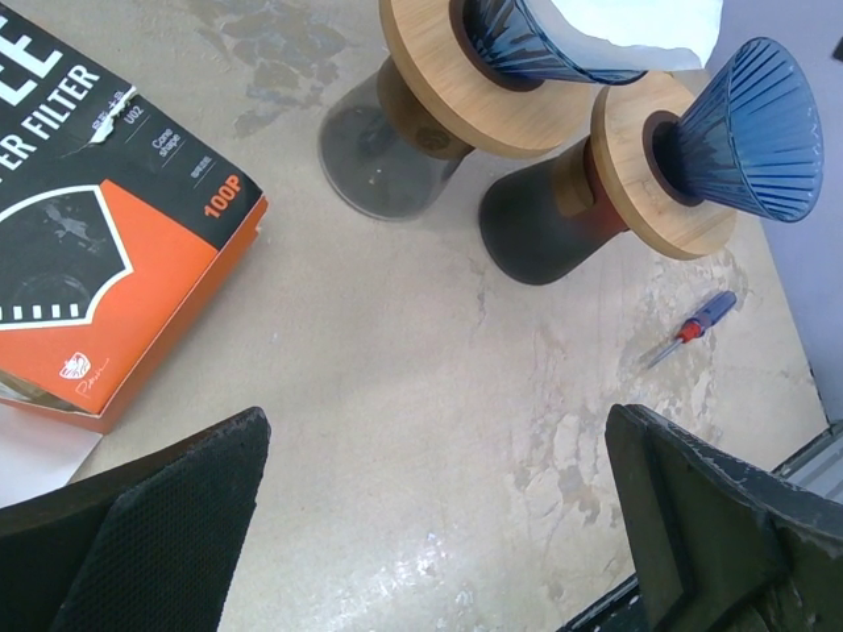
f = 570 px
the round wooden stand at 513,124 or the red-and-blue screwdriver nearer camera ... round wooden stand
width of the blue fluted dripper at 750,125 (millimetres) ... 75
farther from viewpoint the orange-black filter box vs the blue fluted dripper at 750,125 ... blue fluted dripper
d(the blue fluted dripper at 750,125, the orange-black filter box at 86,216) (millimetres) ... 326
